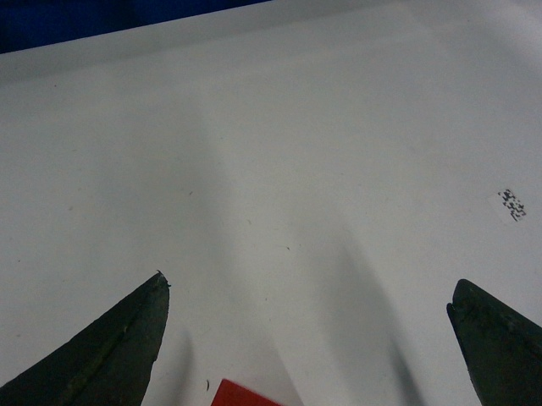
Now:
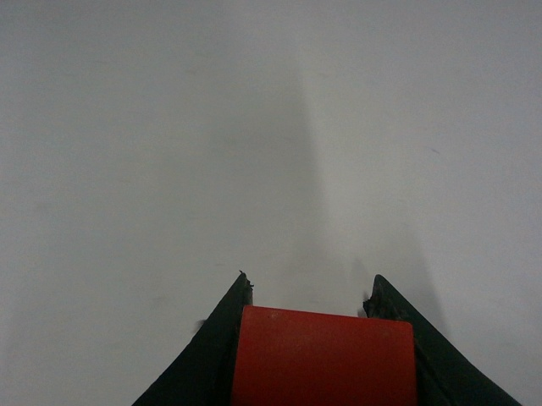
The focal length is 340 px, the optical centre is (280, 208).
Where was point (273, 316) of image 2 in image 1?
moved
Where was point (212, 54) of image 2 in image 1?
[59, 181]
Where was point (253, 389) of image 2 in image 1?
moved
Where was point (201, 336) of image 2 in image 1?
on the gripper
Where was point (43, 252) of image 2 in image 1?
out of view
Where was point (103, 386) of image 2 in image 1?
out of view
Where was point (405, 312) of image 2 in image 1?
on the gripper
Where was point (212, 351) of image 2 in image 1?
on the gripper
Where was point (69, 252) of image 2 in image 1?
out of view
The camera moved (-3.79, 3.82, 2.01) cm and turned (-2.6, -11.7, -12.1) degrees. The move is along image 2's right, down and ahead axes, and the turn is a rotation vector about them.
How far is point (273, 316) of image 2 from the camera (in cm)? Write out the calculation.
Match in image 1: it moved, so can't triangulate
Estimated depth ~ 7.2 cm
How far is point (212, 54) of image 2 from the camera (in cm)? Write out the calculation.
Match in image 1: (59, 181)
Lens distortion: small
Without the rotation = (59, 181) rotated by (2.6, 11.7, 12.1) degrees = (156, 134)
Shift in y = 134 - 54 = 80 px
Pixels from centre = 134 - 208 = -74 px
Depth = (focal length * move down - pixels from centre * move ahead) / shift = (340 * 3.82 - (-74) * 2.01) / 80 = (1298.8 - (-148.74)) / 80 = 1447.54 / 80 = 18.1 cm
